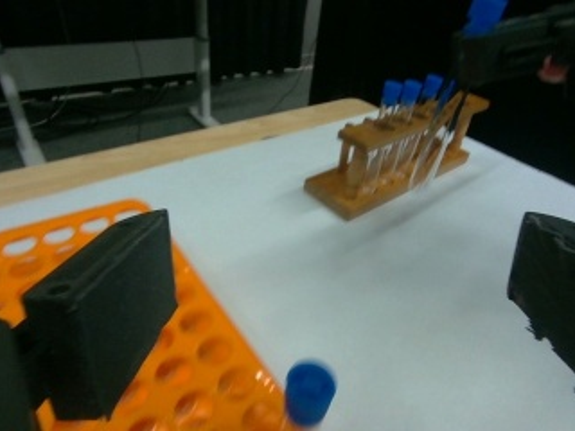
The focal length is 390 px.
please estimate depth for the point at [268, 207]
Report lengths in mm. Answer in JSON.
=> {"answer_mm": 396}
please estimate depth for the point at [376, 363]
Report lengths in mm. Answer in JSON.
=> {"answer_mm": 264}
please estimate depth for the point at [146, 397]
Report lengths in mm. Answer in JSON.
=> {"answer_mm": 185}
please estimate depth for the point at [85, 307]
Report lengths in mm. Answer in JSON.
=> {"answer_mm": 65}
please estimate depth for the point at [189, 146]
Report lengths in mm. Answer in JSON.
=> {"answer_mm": 524}
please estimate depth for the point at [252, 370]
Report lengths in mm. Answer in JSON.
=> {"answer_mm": 200}
